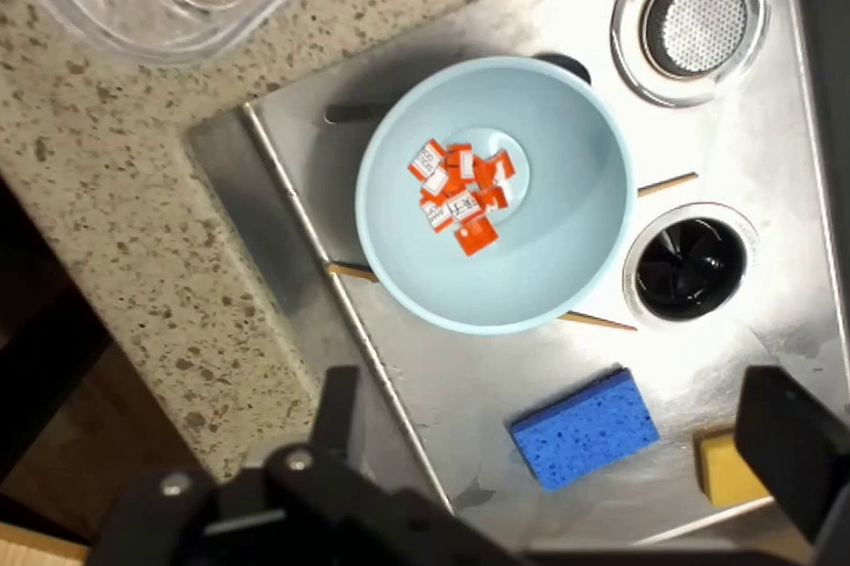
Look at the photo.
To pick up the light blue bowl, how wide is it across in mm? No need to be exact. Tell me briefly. Somewhere near 177 millimetres.
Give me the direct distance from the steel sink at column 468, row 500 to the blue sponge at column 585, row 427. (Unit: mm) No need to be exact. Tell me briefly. approx 130 millimetres
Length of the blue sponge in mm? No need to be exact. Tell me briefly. 116 millimetres end to end.
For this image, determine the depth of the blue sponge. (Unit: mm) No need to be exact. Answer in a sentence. It's about 611 millimetres away.
